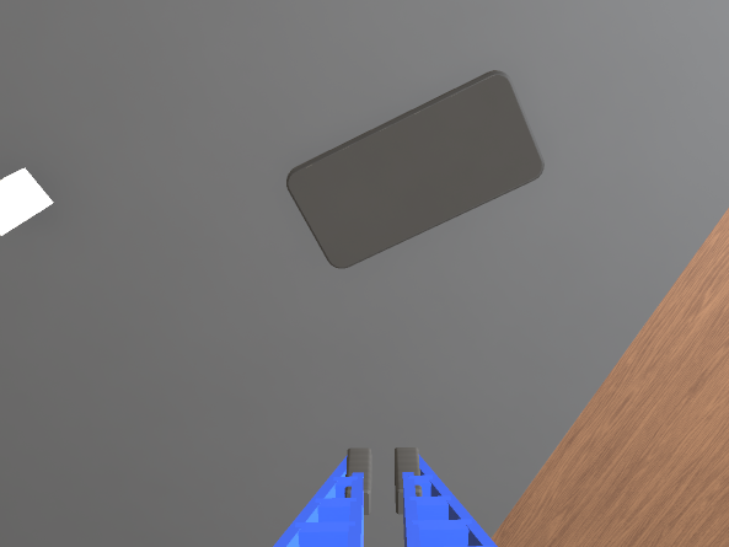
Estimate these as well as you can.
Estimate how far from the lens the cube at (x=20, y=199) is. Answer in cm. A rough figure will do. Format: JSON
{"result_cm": 36}
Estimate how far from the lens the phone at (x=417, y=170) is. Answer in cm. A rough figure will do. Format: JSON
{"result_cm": 38}
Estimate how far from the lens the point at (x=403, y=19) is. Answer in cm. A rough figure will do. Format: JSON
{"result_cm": 36}
